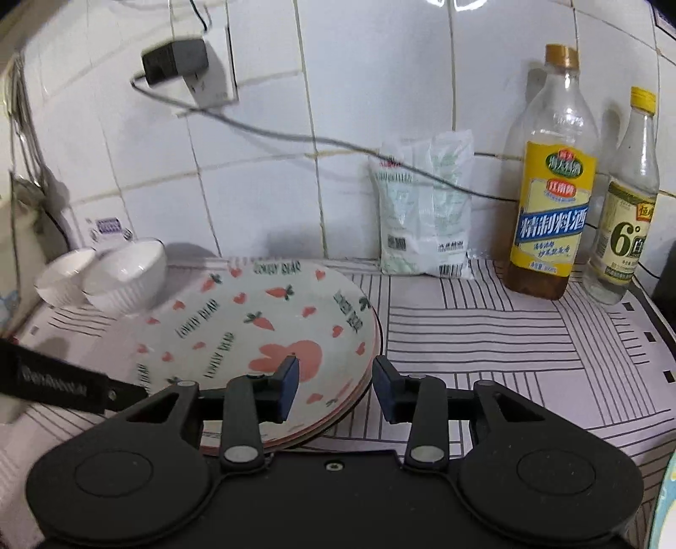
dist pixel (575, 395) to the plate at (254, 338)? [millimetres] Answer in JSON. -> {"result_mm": 280}
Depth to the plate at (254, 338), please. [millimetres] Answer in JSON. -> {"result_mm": 263}
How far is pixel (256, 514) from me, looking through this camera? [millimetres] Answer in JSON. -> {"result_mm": 42}
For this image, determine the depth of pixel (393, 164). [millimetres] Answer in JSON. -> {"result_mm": 290}
